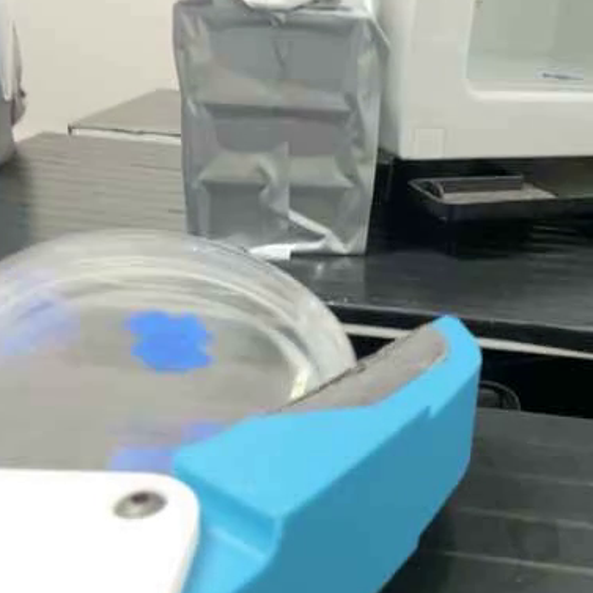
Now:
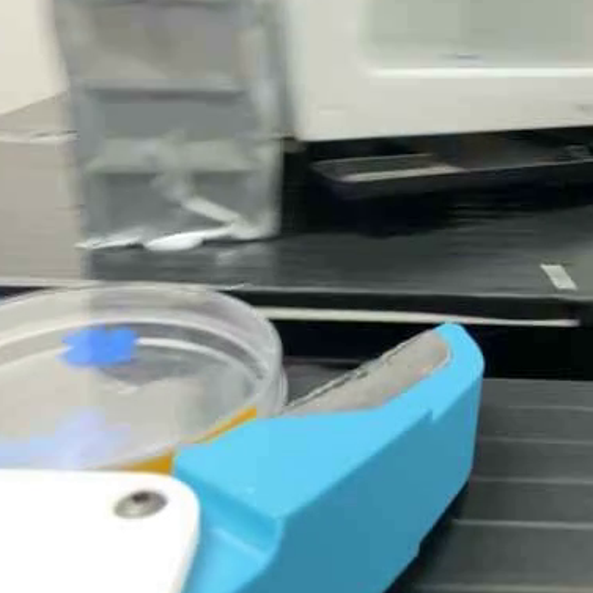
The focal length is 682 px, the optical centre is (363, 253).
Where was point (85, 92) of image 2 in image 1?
[200, 106]
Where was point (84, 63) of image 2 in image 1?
[200, 79]
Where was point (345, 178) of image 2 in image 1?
[442, 198]
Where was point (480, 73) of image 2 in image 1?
[582, 97]
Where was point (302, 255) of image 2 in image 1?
[394, 273]
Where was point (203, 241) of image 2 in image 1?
[296, 253]
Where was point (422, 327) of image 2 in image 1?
[512, 357]
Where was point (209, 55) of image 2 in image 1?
[320, 76]
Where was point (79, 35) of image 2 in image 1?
[201, 52]
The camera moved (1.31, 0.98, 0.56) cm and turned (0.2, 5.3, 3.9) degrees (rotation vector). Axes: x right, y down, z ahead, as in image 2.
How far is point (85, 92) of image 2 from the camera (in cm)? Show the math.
In image 1: (200, 106)
Lens distortion: small
Without the rotation = (200, 106) rotated by (-0.2, -5.3, -3.9) degrees = (122, 118)
Parallax in x = 122 - 85 = 37 px
Pixels from centre = 122 - 363 = -241 px
Depth = (focal length × move right - pixels from centre × move ahead) / parallax = (682 × 1.31 - (-241) × 0.56) / 37 = (893.42 - (-134.96)) / 37 = 1028.38 / 37 = 27.8 cm
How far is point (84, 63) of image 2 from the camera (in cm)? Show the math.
In image 1: (200, 79)
Lens distortion: small
Without the rotation = (200, 79) rotated by (-0.2, -5.3, -3.9) degrees = (120, 91)
Parallax in x = 120 - 84 = 36 px
Pixels from centre = 120 - 363 = -243 px
Depth = (focal length × move right - pixels from centre × move ahead) / parallax = (682 × 1.31 - (-243) × 0.56) / 36 = (893.42 - (-136.08)) / 36 = 1029.5 / 36 = 28.6 cm
